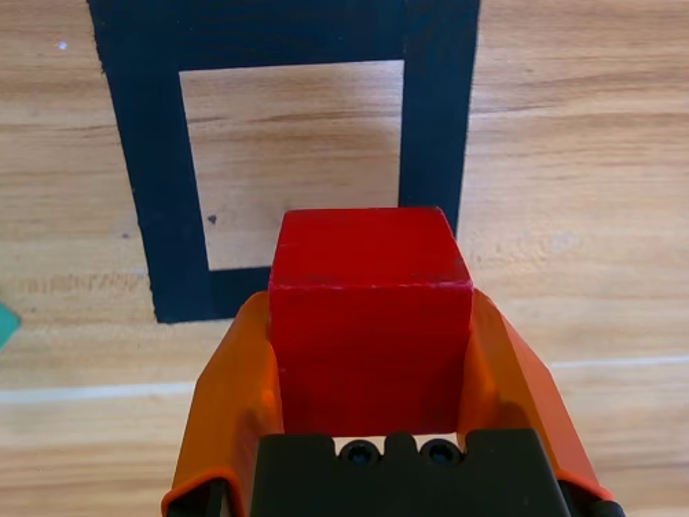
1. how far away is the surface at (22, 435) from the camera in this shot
20.5 cm.
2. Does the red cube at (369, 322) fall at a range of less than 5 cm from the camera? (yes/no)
No.
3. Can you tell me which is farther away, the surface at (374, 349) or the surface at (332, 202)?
The surface at (332, 202).
